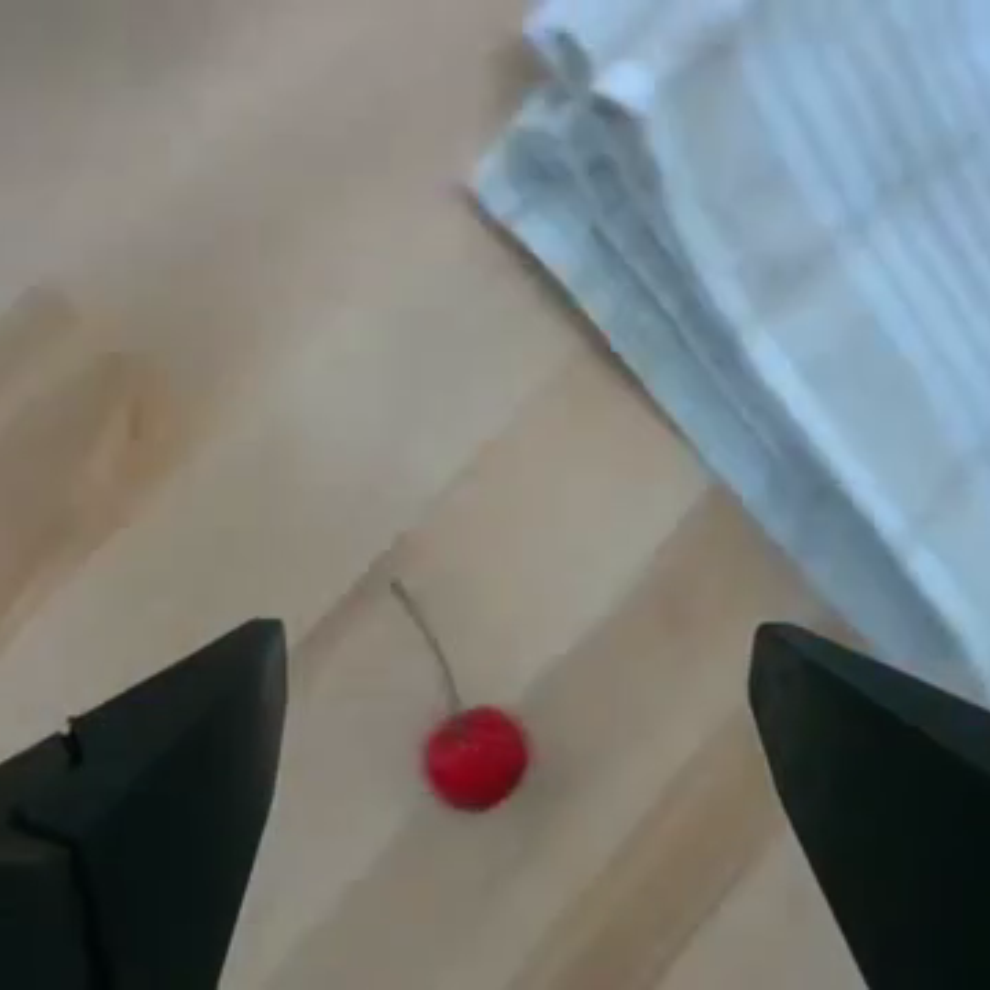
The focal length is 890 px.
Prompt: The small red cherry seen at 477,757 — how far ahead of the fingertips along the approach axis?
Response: around 76 mm

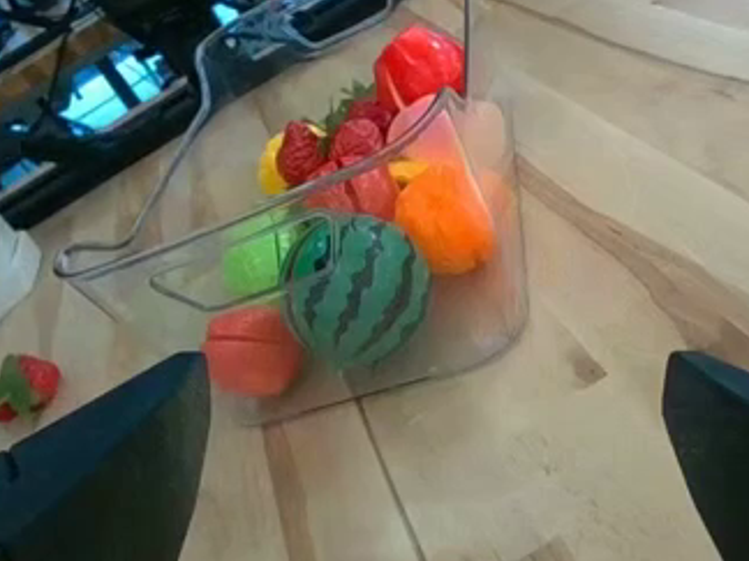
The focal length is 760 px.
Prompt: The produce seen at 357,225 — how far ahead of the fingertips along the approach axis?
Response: around 189 mm

